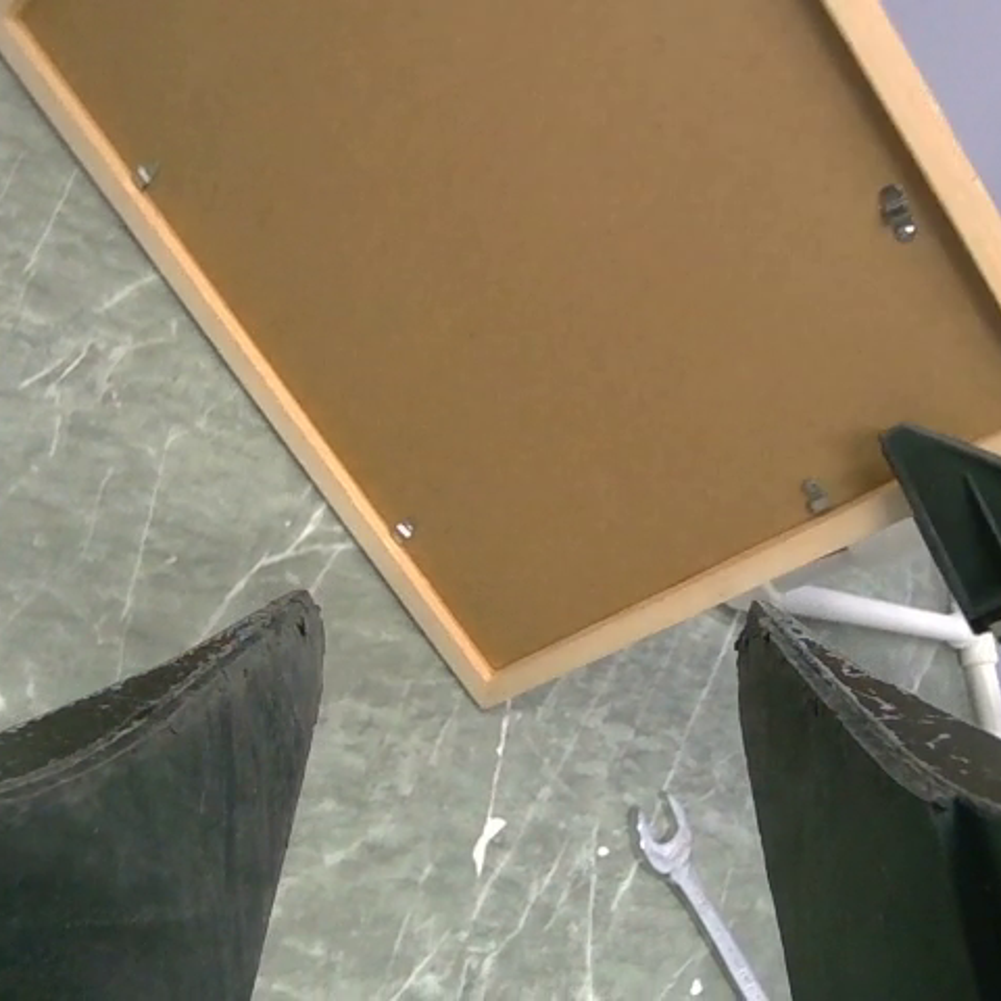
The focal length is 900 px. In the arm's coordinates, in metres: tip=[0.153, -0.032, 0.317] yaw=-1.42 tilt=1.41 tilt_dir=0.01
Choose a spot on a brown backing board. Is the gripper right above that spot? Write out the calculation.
Brown backing board: pixel (572, 313)
Where the gripper would land: (55, 805)
Gap right in the image ~ 0.115 m
Gap up in the image ~ 0.199 m
Image right, in the arm's axes = (cos(yaw), sin(yaw)) = (cos(-1.42), sin(-1.42)) = (0.150, -0.989)
Image up, in the arm's axes = (-sin(yaw), cos(yaw)) = (0.989, 0.150)
Move = gap right * image right + gap up * image up = 0.115 * (0.150, -0.989) + 0.199 * (0.989, 0.150) = (0.214, -0.084) m
New position = tip + move = (0.153, -0.032) + (0.214, -0.084) = (0.367, -0.116) m
Distance to move = sqrt(0.214**2 + (-0.084)**2) = 0.230 m
Lined up (within 0.02 m)? 0.230 >= 0.02, so no
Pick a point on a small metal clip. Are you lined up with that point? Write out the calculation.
Small metal clip: pixel (897, 209)
Where the gripper would land: (55, 805)
Gap right in the image ~ 0.163 m
Gap up in the image ~ 0.197 m
Image right, in the arm's axes = (cos(yaw), sin(yaw)) = (cos(-1.42), sin(-1.42)) = (0.150, -0.989)
Image up, in the arm's axes = (-sin(yaw), cos(yaw)) = (0.989, 0.150)
Move = gap right * image right + gap up * image up = 0.163 * (0.150, -0.989) + 0.197 * (0.989, 0.150) = (0.219, -0.132) m
New position = tip + move = (0.153, -0.032) + (0.219, -0.132) = (0.372, -0.164) m
Distance to move = sqrt(0.219**2 + (-0.132)**2) = 0.256 m
Lined up (within 0.02 m)? 0.256 >= 0.02, so no
